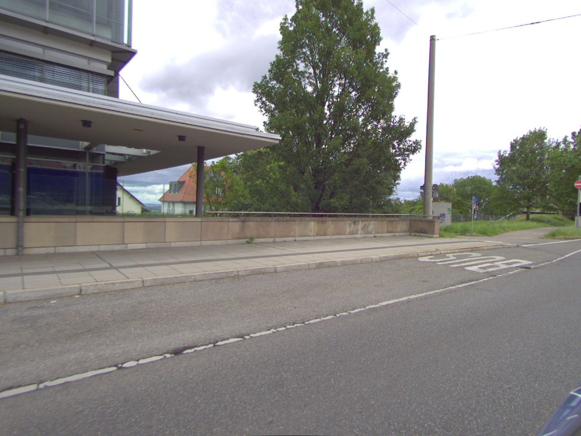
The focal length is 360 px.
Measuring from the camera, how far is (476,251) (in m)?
13.7

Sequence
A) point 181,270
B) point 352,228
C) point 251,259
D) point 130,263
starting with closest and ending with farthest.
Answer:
1. point 181,270
2. point 130,263
3. point 251,259
4. point 352,228

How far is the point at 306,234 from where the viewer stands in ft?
48.1

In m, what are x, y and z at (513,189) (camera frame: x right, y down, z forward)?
(31.70, -3.88, 51.07)

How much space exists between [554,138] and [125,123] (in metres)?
58.8

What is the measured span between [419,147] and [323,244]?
37.6ft

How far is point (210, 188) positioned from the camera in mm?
38307

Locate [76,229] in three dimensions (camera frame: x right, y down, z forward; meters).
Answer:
(-5.67, 0.30, 9.57)

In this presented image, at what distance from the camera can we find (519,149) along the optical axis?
52733mm

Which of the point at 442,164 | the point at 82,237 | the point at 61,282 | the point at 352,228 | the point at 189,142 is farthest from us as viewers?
the point at 442,164

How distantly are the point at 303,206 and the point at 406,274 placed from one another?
12903 millimetres

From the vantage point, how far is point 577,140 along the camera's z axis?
30.8 metres

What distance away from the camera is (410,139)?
816 inches

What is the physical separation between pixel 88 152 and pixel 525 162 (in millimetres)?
54527

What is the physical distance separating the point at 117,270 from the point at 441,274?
7.32 meters

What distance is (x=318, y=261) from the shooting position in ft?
30.4

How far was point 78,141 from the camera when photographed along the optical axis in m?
13.0

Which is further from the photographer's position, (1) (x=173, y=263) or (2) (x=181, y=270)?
(1) (x=173, y=263)

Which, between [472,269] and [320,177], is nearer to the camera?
[472,269]

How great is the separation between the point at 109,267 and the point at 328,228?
965 cm

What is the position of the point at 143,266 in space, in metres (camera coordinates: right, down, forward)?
(-3.12, 1.00, 7.70)

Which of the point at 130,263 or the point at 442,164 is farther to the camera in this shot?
the point at 442,164

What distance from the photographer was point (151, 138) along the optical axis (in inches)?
425
